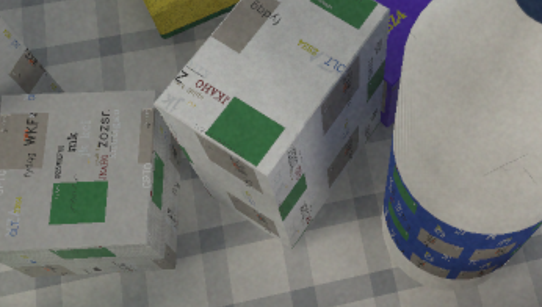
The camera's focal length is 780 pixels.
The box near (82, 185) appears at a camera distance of 45.2 centimeters.
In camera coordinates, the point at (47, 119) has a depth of 46.7 centimeters.
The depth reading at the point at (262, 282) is 49.9 centimeters.
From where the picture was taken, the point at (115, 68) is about 55.7 centimeters away.
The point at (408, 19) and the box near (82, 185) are 21.0 centimeters apart.
